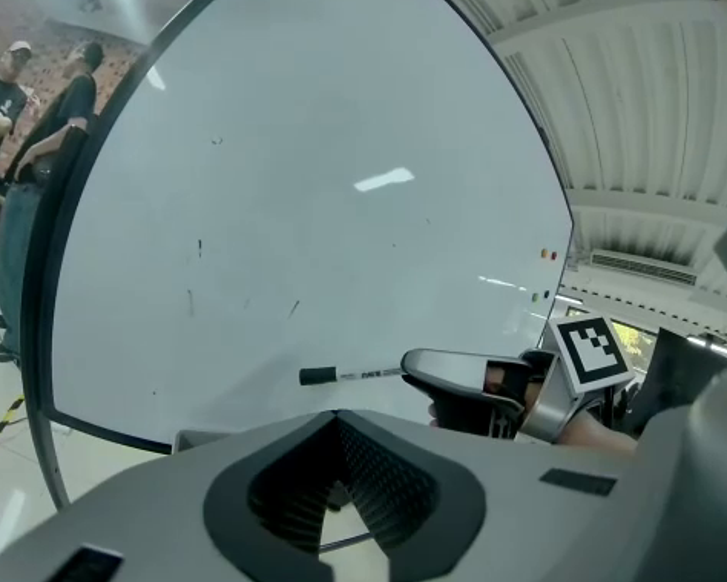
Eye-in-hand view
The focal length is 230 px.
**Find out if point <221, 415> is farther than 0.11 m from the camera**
Yes.

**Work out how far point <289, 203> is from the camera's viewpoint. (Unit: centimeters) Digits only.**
23.0

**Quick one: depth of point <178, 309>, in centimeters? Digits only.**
19.3

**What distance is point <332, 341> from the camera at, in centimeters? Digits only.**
29.5

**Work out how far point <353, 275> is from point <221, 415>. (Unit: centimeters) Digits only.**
24.5

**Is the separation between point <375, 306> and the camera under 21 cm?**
No.

